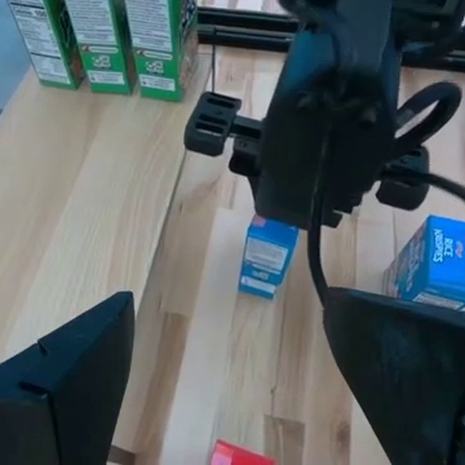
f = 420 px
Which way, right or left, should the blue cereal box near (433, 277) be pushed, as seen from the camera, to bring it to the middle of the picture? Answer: Left.
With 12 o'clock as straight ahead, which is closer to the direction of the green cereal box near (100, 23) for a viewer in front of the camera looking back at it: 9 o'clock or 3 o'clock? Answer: 3 o'clock.
